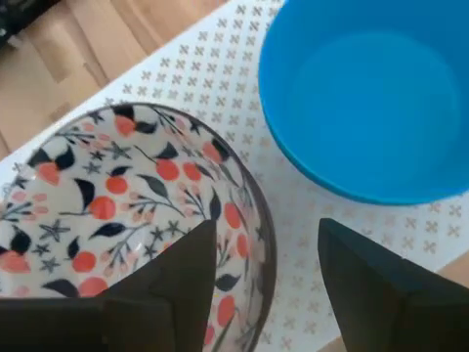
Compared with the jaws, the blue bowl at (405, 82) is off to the right.
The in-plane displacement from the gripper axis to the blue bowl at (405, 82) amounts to 7.4 centimetres right and 4.5 centimetres up.
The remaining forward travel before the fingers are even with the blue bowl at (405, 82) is 7.1 centimetres.
